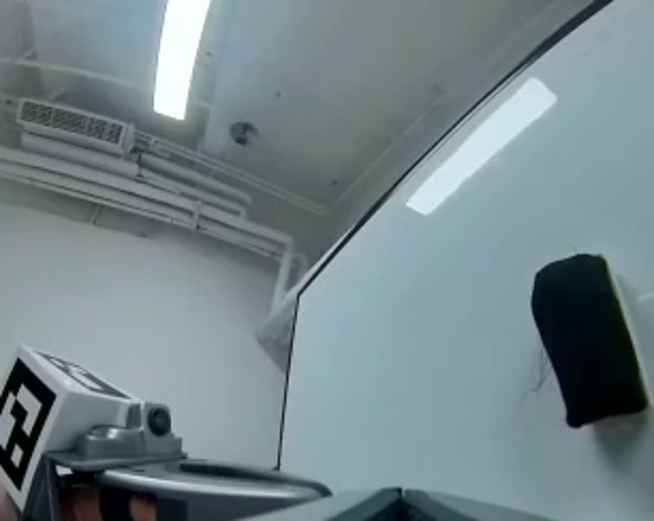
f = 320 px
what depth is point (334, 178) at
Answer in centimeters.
approx. 284.8 cm
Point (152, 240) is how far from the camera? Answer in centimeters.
approx. 283.3 cm
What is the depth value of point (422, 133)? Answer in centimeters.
approx. 216.6 cm
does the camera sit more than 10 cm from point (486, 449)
yes
